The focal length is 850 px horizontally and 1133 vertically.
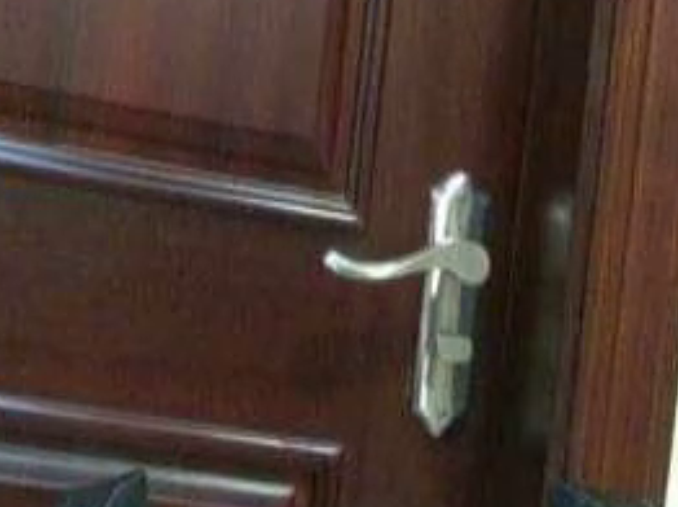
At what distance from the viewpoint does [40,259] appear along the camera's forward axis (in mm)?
588

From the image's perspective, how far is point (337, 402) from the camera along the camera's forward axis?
625 millimetres

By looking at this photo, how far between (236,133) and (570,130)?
0.233 metres

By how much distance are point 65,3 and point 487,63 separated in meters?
0.308

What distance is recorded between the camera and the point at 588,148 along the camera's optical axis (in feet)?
1.843

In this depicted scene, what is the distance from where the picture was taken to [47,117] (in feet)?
1.930

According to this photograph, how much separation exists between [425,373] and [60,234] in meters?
0.274

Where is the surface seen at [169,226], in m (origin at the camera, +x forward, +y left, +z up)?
(0.600, 0.121, 0.016)

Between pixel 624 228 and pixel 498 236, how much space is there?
0.367 ft

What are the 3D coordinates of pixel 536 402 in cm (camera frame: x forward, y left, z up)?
(58.6, -13.4, -7.5)

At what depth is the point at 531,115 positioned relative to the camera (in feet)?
2.051

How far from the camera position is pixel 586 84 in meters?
0.568

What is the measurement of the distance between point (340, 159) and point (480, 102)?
0.109 meters

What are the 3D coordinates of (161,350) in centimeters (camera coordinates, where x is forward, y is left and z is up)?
(60.4, 12.7, -5.1)

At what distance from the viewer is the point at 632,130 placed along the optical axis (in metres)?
0.544

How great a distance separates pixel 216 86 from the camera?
0.606 m

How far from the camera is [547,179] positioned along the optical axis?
0.599m

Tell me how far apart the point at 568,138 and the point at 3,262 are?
0.395 meters
